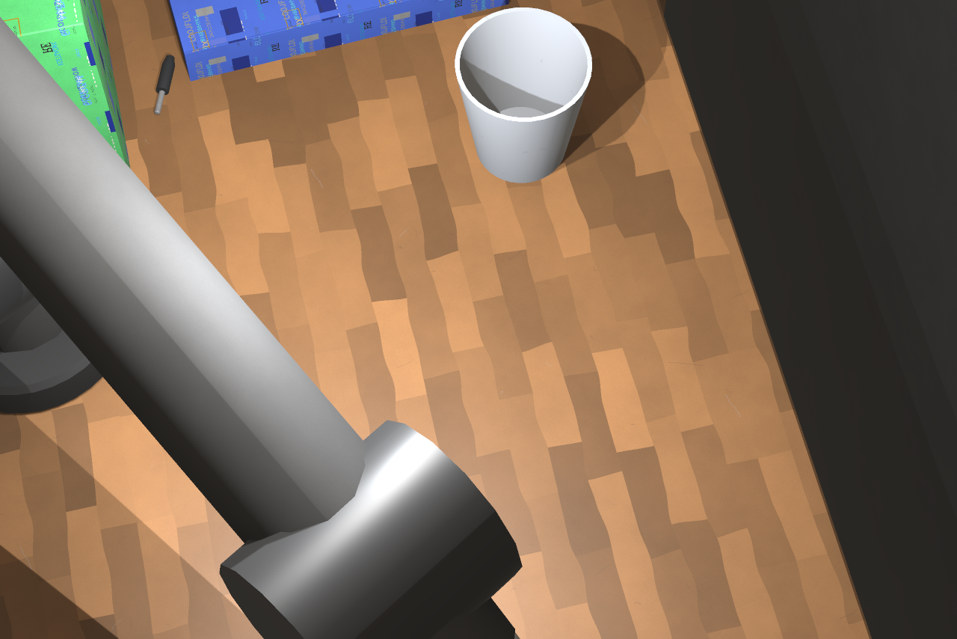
> How far is the plug seen at x=164, y=81 from me, looking through this camera? A rough figure will do. Reply in plain English.
From the lens, the plug seen at x=164, y=81 is about 1.4 m away.
> Pixel x=211, y=414 or the cup seen at x=522, y=84, which one's closer? Reply in plain English.
When the cup seen at x=522, y=84 and pixel x=211, y=414 are compared by distance to the camera, the closer is pixel x=211, y=414.
> How far from the camera would you say pixel x=474, y=57 is? A rough figure will do. Reply in plain English.
The camera is separated from pixel x=474, y=57 by 1.3 m.
> How far is pixel x=485, y=78 beyond pixel x=448, y=472 as seen from the camera? A rough figure will do. Reply in plain English.
From the viewpoint, pixel x=485, y=78 is farther than pixel x=448, y=472 by approximately 0.4 m.
> What distance separates pixel x=211, y=414 from the plug seen at x=164, y=81? A rough figure will do. Reply in plain English.
Pixel x=211, y=414 and the plug seen at x=164, y=81 are 0.5 m apart.
